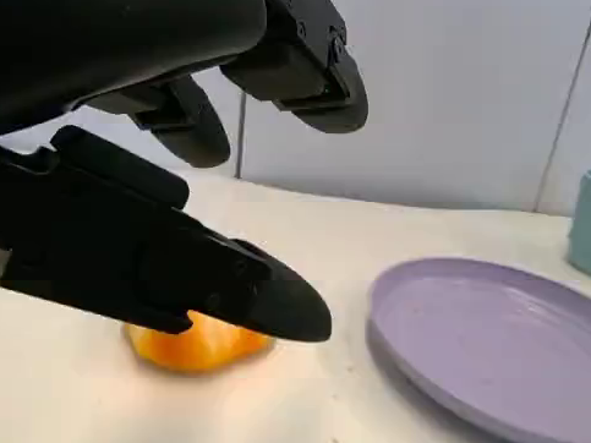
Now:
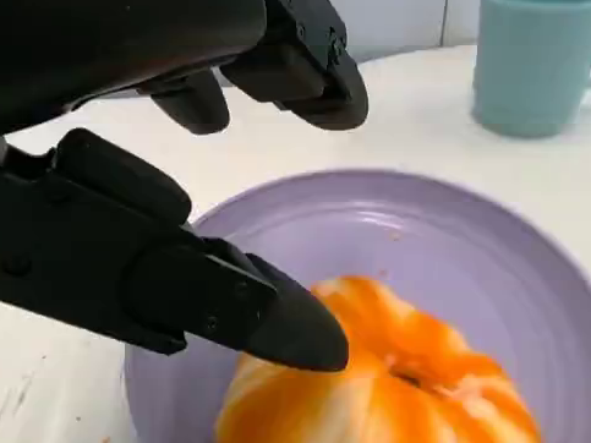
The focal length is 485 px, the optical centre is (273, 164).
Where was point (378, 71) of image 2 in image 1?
[488, 217]
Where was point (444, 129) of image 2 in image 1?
[544, 263]
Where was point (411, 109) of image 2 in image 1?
[517, 246]
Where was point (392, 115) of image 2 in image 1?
[503, 247]
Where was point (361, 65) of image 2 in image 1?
[474, 210]
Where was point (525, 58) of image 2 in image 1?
out of view
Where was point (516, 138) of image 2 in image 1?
out of view
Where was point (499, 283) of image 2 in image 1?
out of view
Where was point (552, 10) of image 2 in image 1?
out of view
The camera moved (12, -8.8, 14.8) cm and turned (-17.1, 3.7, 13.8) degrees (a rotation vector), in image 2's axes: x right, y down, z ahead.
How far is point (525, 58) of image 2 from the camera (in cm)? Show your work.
Same point in image 1: out of view, so can't triangulate
Depth: about 31.5 cm
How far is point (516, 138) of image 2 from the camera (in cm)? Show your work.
Same point in image 1: out of view, so can't triangulate
Depth: about 35.4 cm
